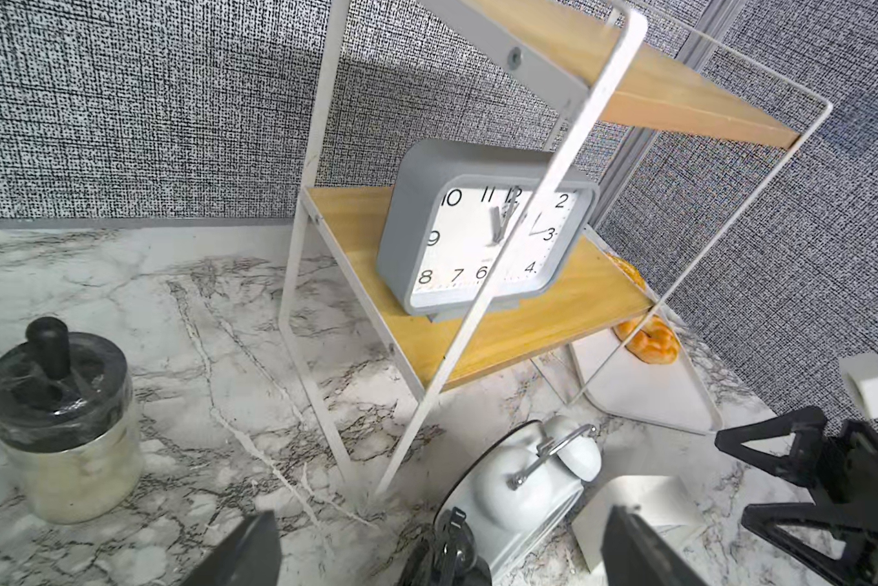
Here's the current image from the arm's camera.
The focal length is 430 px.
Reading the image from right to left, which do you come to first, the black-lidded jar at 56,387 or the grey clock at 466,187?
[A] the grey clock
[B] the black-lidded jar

[A] the grey clock

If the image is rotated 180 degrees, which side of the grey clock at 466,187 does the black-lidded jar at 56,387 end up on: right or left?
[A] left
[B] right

[B] right

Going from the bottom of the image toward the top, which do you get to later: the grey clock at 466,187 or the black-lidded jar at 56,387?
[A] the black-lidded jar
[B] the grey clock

[B] the grey clock

